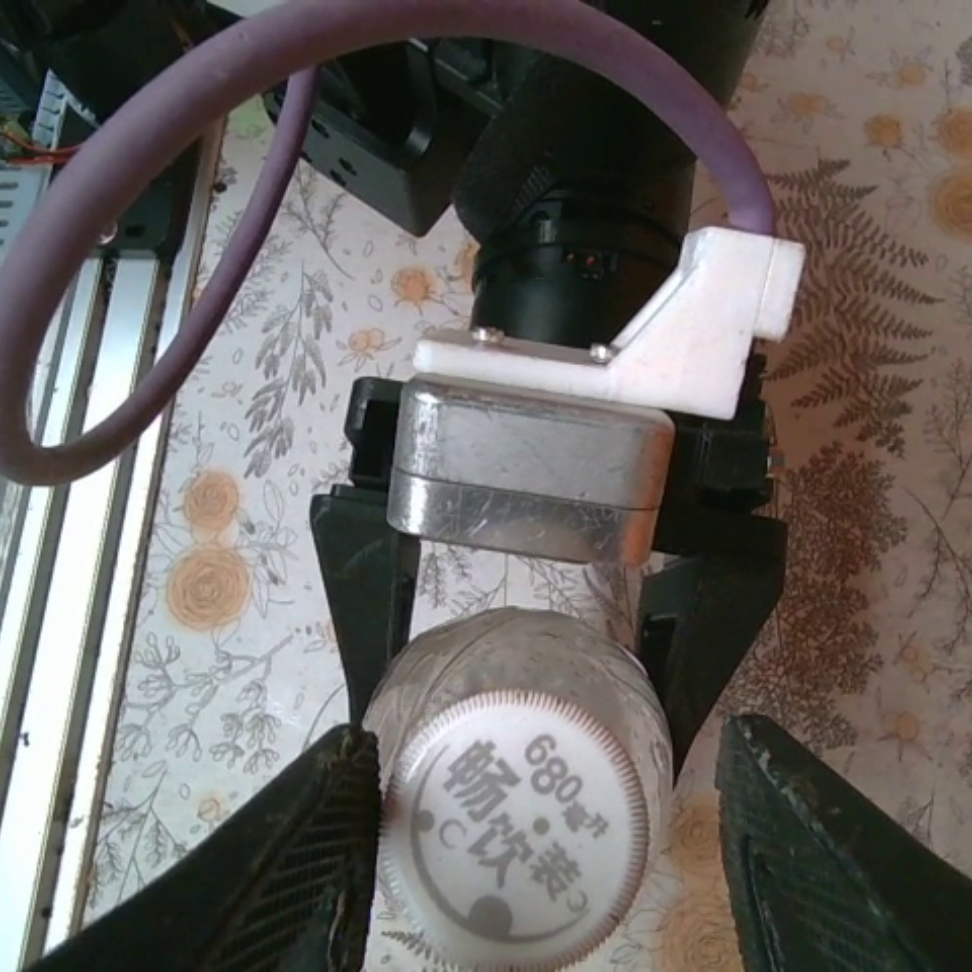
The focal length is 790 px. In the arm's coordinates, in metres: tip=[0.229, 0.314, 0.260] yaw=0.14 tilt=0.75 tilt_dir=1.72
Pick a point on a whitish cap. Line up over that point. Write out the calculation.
Whitish cap: at (521, 821)
Going straight down, the gripper lands at: (550, 757)
Error right in the picture ≈ -0.004 m
Error up in the picture ≈ -0.007 m
Picture right, in the arm's axes = (cos(yaw), sin(yaw)) = (cos(0.14), sin(0.14)) = (0.990, 0.140)
Picture up, in the arm's axes = (-sin(yaw), cos(yaw)) = (-0.140, 0.990)
Move = error right * picture right + error up * picture up = -0.004 * (0.990, 0.140) + (-0.007) * (-0.140, 0.990) = (-0.003, -0.007) m
Target = tip + move = (0.229, 0.314) + (-0.003, -0.007) = (0.226, 0.307) m
Distance to move = sqrt((-0.003)^2 + (-0.007)^2) = 0.008 m
Lined up before the move (within 0.02 m)? 0.008 < 0.02, so yes
